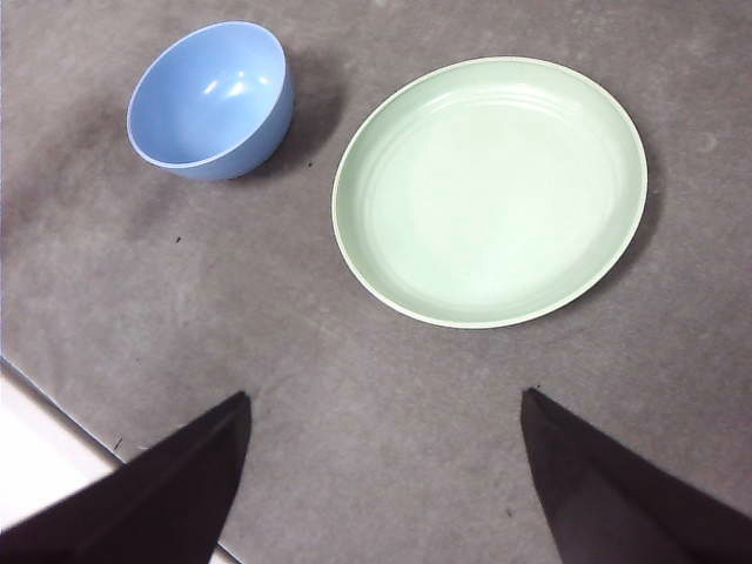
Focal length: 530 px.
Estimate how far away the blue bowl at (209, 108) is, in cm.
42.5
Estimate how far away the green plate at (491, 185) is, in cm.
33.6
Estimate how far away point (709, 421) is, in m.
0.281
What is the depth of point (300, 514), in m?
0.319
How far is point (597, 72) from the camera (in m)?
0.382
